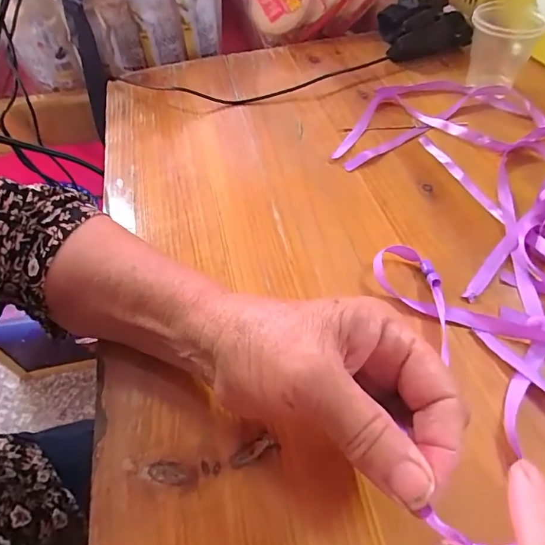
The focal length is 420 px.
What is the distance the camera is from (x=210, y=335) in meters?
0.196

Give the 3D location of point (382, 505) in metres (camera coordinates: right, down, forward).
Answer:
(0.055, 0.115, 0.223)

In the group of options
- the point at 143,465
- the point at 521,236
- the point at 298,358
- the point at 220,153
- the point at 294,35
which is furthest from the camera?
the point at 294,35

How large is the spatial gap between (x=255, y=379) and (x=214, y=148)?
11.34 inches

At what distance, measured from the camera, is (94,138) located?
0.549m

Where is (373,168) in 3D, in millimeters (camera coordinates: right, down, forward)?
(91, -94, 367)

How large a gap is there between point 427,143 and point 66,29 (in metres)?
0.447

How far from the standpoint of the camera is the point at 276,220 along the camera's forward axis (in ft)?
1.121

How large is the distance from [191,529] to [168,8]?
553mm

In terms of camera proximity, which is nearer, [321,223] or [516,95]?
[321,223]

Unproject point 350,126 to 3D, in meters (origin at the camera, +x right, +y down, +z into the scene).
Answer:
(0.078, -0.146, 0.405)

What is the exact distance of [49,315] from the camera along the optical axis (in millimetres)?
283

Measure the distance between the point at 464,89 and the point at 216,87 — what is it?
0.886 ft

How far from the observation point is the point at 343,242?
322mm

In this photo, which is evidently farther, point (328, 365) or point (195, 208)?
point (195, 208)

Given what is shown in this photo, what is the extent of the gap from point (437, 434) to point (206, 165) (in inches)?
11.84

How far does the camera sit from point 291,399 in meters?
0.164

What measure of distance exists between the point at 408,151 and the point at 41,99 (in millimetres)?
467

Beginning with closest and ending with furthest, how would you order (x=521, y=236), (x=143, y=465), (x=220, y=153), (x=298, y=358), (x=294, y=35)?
(x=298, y=358)
(x=143, y=465)
(x=521, y=236)
(x=220, y=153)
(x=294, y=35)

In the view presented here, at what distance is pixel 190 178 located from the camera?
1.232 feet

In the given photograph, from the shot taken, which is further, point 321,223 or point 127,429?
point 321,223

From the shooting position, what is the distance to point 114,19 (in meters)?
0.497

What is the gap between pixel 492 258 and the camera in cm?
29.6
